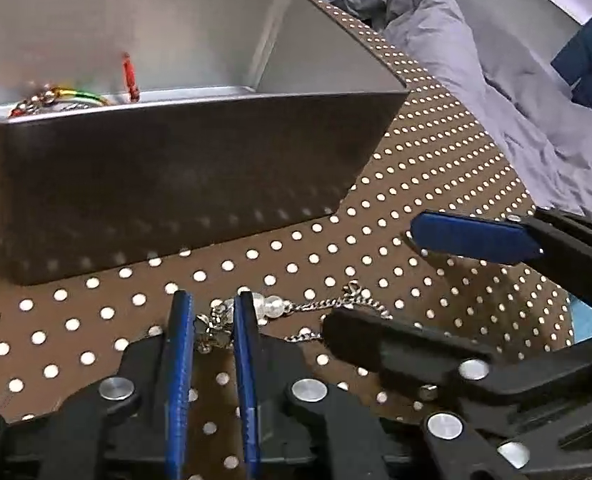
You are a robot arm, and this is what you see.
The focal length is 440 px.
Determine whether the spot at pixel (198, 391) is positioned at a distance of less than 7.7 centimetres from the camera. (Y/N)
N
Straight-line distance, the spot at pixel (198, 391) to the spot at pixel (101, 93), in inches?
It's about 5.6 inches.
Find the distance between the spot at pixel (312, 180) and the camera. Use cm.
It's about 16.4 centimetres away.
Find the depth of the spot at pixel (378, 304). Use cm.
It's roughly 17.6 centimetres from the lens.
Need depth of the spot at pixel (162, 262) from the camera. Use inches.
It's roughly 5.8 inches from the lens.
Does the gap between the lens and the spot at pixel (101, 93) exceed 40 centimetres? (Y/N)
N
